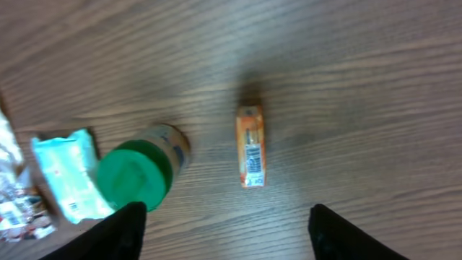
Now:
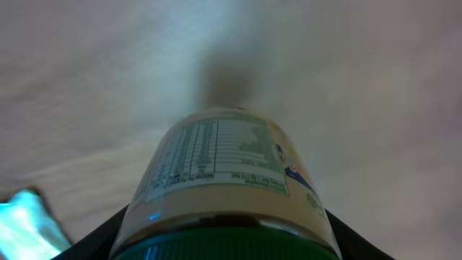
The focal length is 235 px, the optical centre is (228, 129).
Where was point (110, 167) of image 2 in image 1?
[165, 116]
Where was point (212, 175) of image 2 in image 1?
moved
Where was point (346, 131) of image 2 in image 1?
[449, 111]
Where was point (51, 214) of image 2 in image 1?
[99, 159]
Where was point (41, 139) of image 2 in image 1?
[102, 76]
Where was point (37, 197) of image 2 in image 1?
[90, 137]
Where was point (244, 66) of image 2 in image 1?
[335, 14]
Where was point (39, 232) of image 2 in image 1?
[87, 172]
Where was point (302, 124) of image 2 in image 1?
[392, 94]
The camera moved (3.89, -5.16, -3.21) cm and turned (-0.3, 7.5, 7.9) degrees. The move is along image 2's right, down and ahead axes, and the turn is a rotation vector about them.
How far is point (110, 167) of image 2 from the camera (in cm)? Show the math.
Match in image 1: (165, 116)
Lens distortion: small
Without the rotation = (165, 116) rotated by (0.3, -7.5, -7.9) degrees = (129, 126)
Disparity in y = 126 − 167 = -41 px
Pixels from centre = 126 − 129 = -3 px
Depth = (focal length × move down − pixels from centre × move ahead) ÷ disparity = (235 × (-5.16) − (-3) × (-3.21)) ÷ (-41) = (-1212.6 − 9.63) ÷ (-41) = -1222.23 ÷ (-41) = 29.8 cm
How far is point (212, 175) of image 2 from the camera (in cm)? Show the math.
Match in image 1: it moved, so can't triangulate
Estimated depth ≈ 6.5 cm
